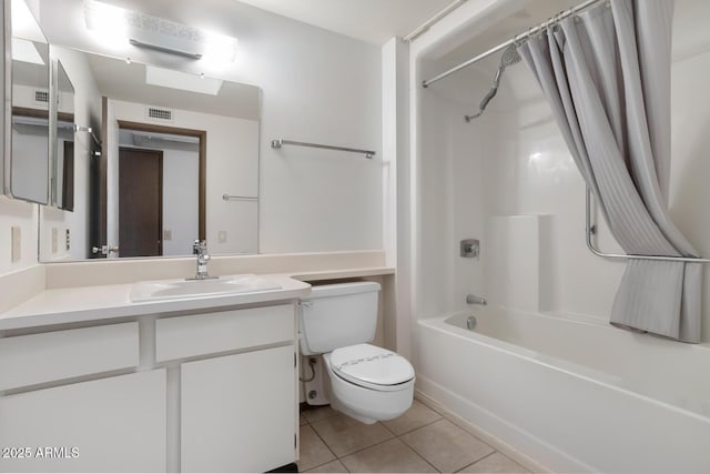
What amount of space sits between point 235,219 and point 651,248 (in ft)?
6.54

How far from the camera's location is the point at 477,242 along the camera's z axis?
2.57 m

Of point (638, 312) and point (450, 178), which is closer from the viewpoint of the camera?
point (638, 312)

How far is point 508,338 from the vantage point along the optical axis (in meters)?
2.46

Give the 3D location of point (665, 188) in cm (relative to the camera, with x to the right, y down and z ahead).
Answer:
(123, -19, 138)

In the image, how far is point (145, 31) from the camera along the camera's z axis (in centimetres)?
165

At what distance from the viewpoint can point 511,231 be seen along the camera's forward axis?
2.53 m

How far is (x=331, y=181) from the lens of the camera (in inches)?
85.4

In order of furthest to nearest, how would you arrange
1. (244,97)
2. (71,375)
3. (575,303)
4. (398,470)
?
(575,303) > (244,97) > (398,470) > (71,375)

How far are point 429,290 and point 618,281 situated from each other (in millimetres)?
1095

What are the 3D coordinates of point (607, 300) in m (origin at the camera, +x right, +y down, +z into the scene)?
(1.53, 0.38, 2.11)

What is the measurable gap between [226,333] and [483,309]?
1.85m

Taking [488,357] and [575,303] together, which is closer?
[488,357]

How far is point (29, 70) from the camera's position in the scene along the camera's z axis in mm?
1220

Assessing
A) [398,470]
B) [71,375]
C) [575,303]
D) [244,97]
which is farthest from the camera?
[575,303]

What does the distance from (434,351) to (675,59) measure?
2048mm

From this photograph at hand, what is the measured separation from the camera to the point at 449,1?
6.11 feet

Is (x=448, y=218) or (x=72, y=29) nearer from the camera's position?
(x=72, y=29)

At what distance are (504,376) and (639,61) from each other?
1419 millimetres

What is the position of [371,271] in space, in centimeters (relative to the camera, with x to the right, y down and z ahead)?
(10, 21, 212)

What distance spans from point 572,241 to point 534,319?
1.88ft

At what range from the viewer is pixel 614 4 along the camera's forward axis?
1313 mm

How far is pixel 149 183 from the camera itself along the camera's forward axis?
1.67m
